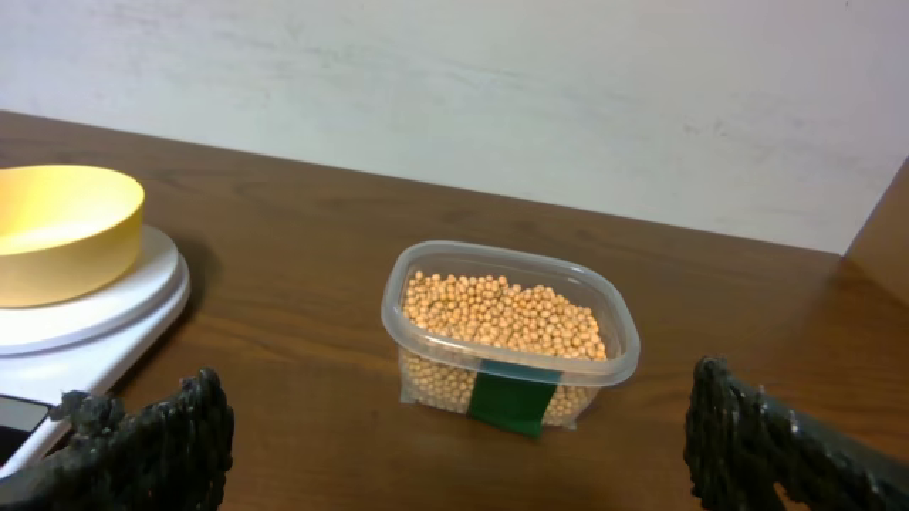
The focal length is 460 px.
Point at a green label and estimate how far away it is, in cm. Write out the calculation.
Location: (509, 399)
Edge pixels: (476, 385), (547, 405)
Apparent size = sqrt((547 - 476)^2 + (405 - 385)^2) = 74 px
Real size ≈ 4.6 cm
Distance = focal length * real size / apparent size = 460 * 4.6 / 74 = 28.6 cm
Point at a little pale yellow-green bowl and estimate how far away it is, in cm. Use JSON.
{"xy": [71, 205], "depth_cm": 32.4}
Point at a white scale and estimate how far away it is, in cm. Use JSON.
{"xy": [74, 341], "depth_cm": 27.1}
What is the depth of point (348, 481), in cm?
25.2
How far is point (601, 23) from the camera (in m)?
0.515
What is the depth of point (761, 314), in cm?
45.5
